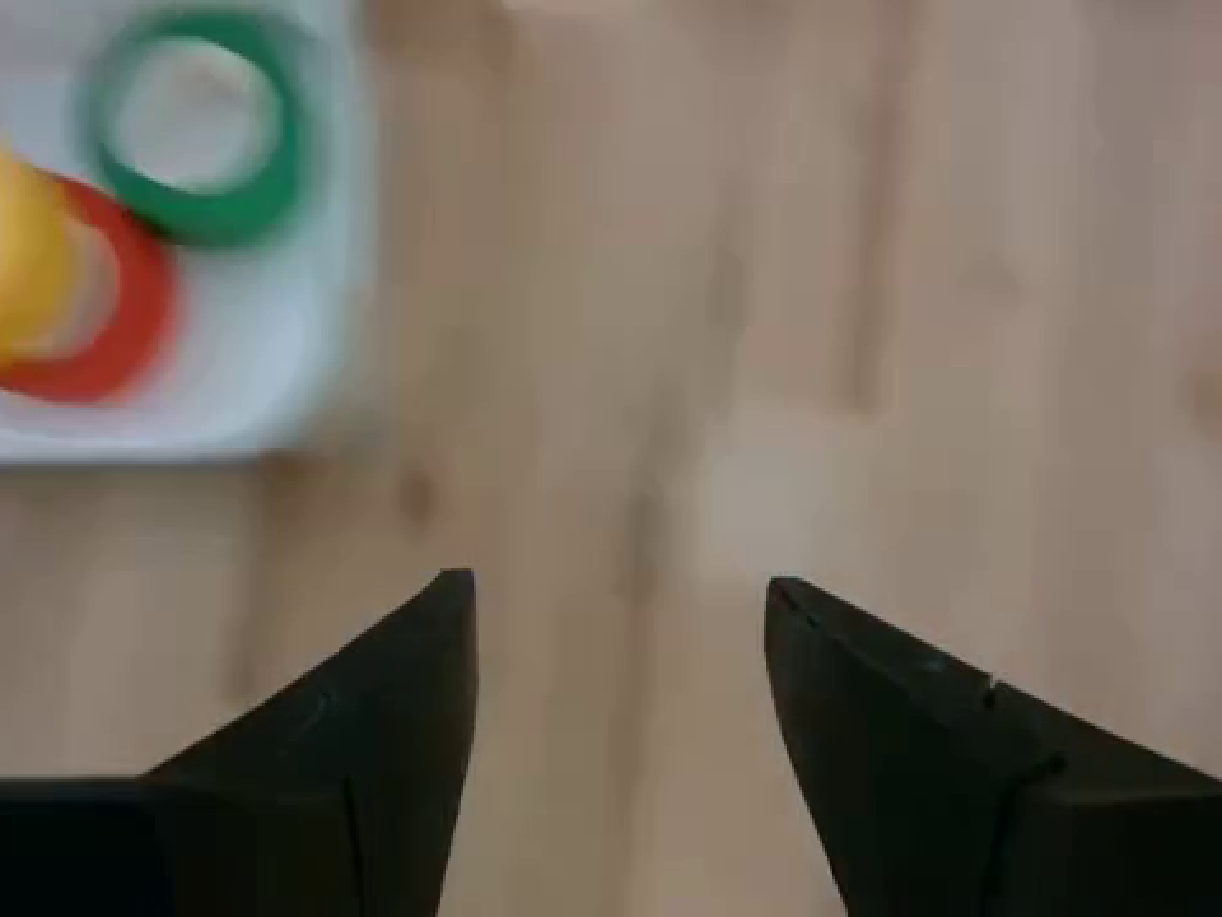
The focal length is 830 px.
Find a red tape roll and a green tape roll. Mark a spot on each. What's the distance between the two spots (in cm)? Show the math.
Red tape roll: pixel (80, 378), depth ≈ 22.8 cm
Green tape roll: pixel (217, 202), depth ≈ 22.6 cm
Difference in the image plane ≈ 6.2 cm
Depth difference = 22.8 - 22.6 = 0.2 cm
Total distance = √(difference in the image plane² + depth difference²) = √(6.2² + 0.2²) = 6.2 cm
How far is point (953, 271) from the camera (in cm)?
28.1
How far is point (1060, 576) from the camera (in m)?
0.260
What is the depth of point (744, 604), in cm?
26.2
